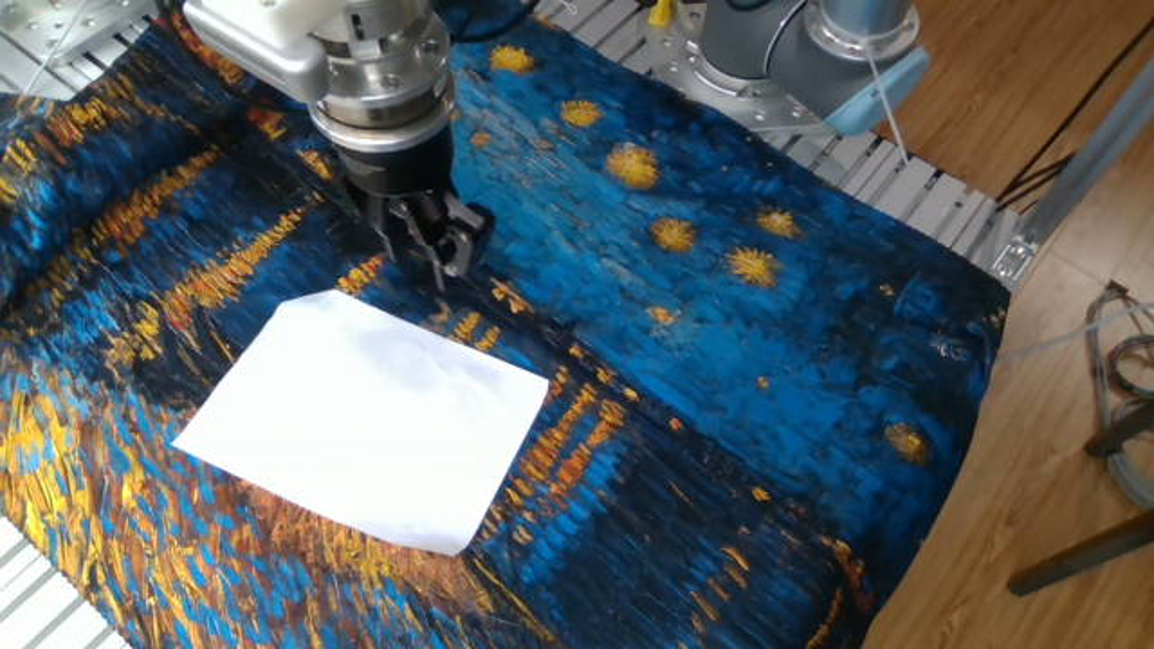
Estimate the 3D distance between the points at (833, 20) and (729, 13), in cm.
14.9
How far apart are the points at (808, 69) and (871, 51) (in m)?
0.074
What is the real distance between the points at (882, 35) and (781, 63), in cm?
12.6
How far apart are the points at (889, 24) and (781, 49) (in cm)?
13.3
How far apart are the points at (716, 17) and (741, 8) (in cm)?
4.3
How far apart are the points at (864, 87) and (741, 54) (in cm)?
16.4
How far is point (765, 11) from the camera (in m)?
0.904
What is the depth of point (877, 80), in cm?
84.5
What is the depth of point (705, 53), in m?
1.005
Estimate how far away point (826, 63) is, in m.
0.851
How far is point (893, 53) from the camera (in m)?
0.824
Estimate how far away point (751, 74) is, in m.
0.986
